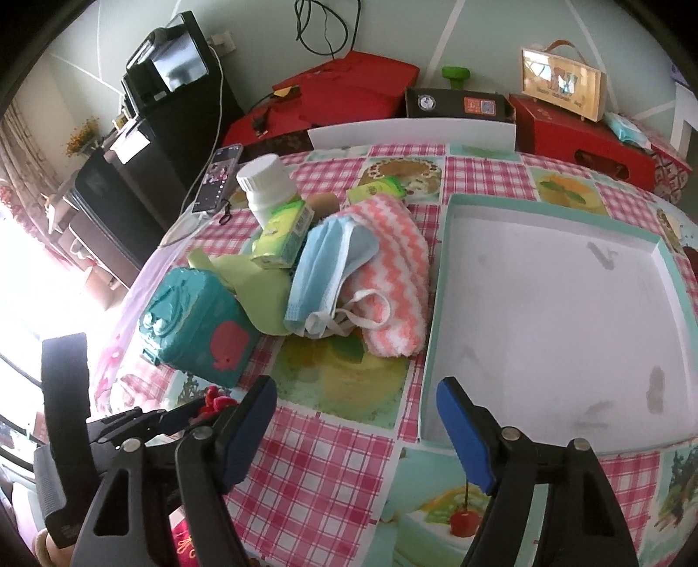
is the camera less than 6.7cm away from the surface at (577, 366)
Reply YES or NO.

NO

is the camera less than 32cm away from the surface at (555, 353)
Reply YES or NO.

YES

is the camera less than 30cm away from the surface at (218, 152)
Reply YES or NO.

NO

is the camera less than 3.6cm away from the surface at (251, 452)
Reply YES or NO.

NO

